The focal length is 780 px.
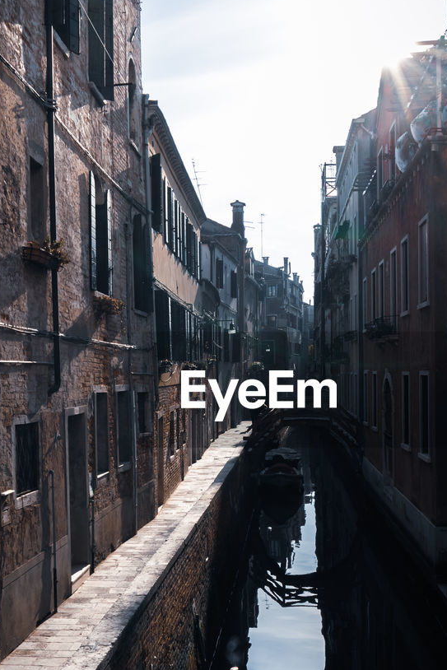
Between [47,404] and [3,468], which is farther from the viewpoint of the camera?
[47,404]

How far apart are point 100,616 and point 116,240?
6178mm

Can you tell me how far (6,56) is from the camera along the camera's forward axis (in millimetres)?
7498

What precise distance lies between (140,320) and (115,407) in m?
2.34

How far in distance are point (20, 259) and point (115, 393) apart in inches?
168

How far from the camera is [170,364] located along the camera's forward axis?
15.6 meters

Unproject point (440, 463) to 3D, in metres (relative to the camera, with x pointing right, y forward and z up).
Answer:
(3.50, 12.39, -2.08)

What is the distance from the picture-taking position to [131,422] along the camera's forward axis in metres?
12.5

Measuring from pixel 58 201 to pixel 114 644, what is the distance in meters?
5.02

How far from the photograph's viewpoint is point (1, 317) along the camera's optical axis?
7.14m

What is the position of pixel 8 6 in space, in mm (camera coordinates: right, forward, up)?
(-2003, 7579, 3052)

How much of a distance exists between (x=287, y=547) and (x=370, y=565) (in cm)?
348

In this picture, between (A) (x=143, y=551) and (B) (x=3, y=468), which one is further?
(A) (x=143, y=551)

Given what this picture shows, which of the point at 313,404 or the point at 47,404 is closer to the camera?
the point at 47,404

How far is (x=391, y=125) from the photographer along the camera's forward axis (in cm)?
2006

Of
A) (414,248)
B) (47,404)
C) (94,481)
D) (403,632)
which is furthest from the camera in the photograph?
(414,248)

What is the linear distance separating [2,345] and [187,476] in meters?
12.6

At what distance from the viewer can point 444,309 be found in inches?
498

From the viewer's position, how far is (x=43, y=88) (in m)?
8.57

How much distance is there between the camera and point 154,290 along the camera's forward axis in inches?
565

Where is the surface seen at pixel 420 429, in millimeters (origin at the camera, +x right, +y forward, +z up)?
(3593, 14044, -1722)

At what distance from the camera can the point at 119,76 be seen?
1256cm

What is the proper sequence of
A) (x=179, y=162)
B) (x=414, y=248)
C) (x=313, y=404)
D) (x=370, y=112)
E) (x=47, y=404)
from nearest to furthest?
(x=47, y=404), (x=414, y=248), (x=179, y=162), (x=370, y=112), (x=313, y=404)
